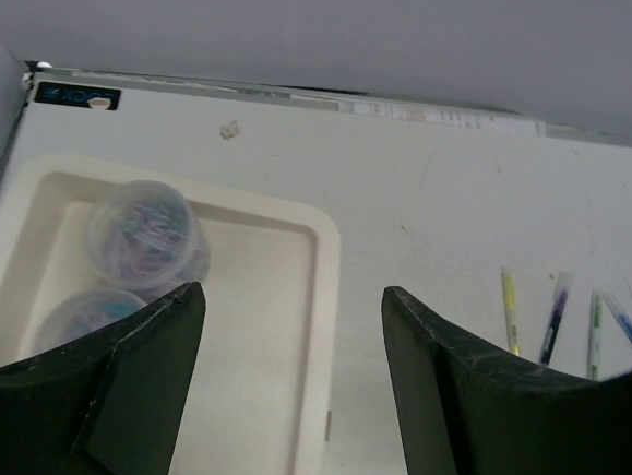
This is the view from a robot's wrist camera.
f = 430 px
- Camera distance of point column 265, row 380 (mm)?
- It's about 254 millimetres away.
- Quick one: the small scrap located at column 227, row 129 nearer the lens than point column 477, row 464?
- no
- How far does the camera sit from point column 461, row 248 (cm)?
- Estimated at 56.5 centimetres.
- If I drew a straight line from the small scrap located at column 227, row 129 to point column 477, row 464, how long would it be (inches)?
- Roughly 22.3 inches.
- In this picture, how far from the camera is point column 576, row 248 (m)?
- About 0.586 metres from the camera.
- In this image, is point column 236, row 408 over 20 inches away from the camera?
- no
